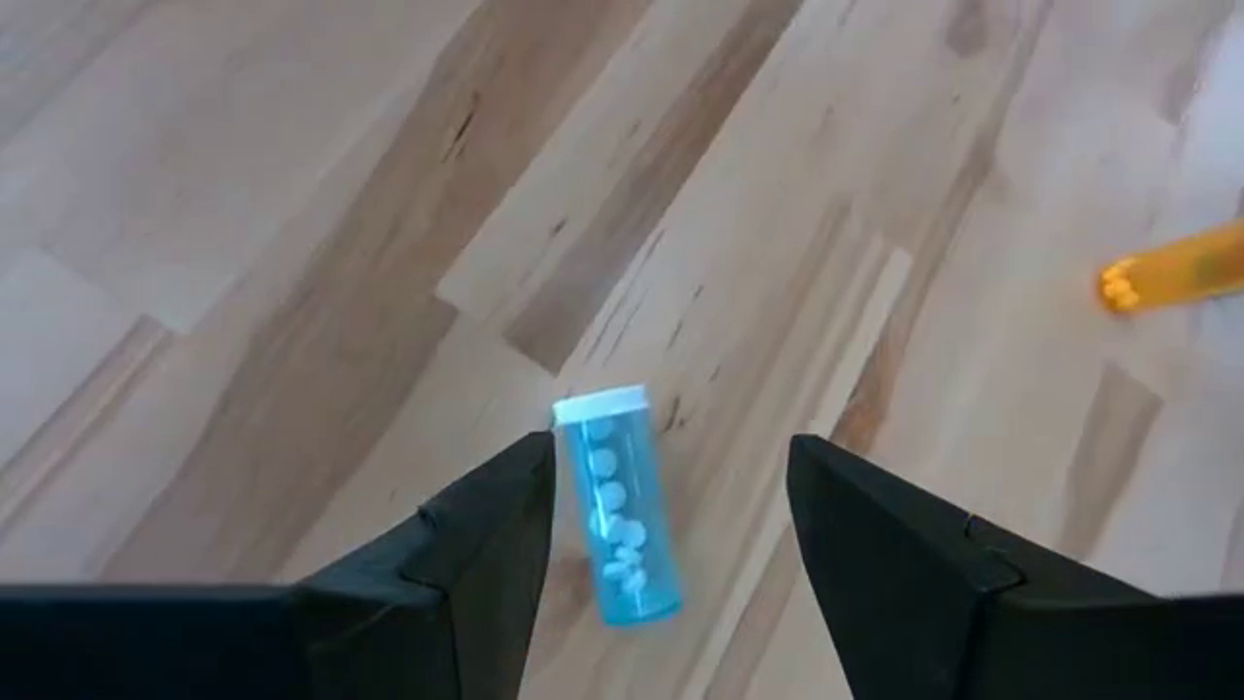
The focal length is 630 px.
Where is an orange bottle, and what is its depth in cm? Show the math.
Position in the image: (1190, 271)
Opposite edges: (1168, 244), (1180, 301)
Size in pixels = √((1180 - 1168)² + (301 - 244)²) = 58 px
Physical size ≈ 2.2 cm
Distance = focal length · physical size / size in pixels = 630 · 2.2 / 58 = 23.9 cm
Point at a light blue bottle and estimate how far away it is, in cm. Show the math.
Position in the image: (603, 419)
Opposite edges: (598, 394), (643, 621)
Size in pixels = √((643 - 598)² + (621 - 394)²) = 231 px
Physical size ≈ 6.4 cm
Distance = focal length · physical size / size in pixels = 630 · 6.4 / 231 = 17.5 cm
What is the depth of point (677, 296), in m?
0.21
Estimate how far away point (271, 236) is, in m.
0.17
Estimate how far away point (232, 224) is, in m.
0.17
